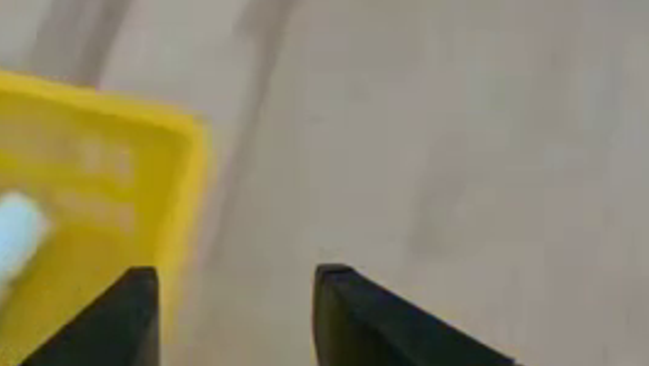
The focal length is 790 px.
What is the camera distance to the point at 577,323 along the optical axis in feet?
0.708

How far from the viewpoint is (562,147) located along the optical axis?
0.771 ft

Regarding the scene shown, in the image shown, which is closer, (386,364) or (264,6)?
(386,364)

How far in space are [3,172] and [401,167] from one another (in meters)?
0.107

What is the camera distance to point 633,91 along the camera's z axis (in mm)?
246

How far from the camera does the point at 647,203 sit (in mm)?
232

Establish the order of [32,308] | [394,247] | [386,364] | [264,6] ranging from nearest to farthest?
[386,364]
[32,308]
[394,247]
[264,6]

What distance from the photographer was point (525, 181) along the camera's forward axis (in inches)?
9.03

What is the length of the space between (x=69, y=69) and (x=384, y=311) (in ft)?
0.533

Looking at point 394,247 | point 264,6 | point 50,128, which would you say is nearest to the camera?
point 50,128

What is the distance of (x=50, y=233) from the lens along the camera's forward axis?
0.638ft

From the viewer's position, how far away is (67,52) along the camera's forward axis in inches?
8.91

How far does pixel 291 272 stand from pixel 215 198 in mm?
28

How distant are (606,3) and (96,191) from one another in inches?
6.49

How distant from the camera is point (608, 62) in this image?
24.8cm

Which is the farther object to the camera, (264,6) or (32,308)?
(264,6)

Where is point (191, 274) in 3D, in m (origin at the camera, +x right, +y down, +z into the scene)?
(-0.035, 0.024, 0.206)

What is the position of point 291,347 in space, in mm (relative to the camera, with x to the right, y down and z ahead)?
(-9, 41, 202)

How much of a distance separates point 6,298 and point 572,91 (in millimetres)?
167

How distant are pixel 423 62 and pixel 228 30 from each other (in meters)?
0.058

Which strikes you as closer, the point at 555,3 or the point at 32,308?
the point at 32,308

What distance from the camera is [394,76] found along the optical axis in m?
0.238

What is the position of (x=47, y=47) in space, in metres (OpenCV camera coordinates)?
(-0.083, -0.041, 0.226)
